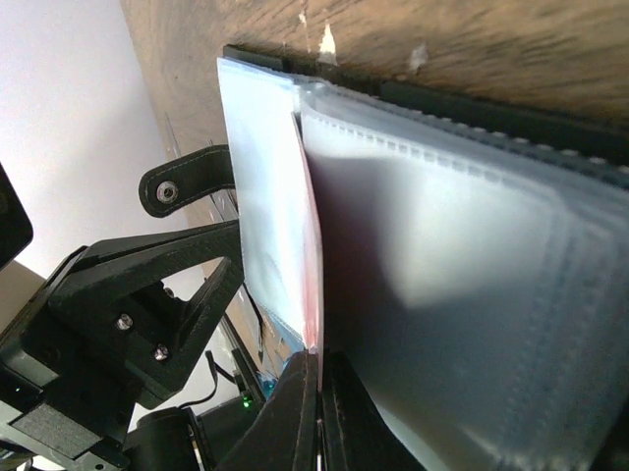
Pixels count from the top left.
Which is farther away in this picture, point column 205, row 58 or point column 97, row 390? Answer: point column 205, row 58
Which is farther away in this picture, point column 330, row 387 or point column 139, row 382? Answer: point column 139, row 382
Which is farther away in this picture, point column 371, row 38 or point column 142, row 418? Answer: point column 142, row 418
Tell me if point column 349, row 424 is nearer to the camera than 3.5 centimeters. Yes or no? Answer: no
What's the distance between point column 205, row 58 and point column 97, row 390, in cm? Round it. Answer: roughly 15 centimeters
